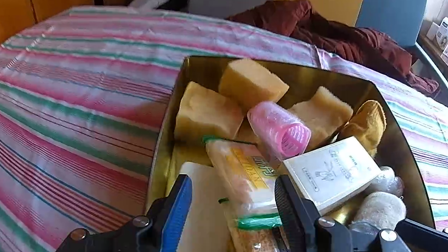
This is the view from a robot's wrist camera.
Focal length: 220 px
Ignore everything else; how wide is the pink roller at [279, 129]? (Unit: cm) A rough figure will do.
4 centimetres
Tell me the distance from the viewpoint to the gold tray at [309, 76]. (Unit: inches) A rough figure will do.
11 inches
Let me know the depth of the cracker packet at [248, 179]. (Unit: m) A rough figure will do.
0.16 metres
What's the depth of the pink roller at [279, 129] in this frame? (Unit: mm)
184 millimetres
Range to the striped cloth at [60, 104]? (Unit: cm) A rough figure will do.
25 centimetres
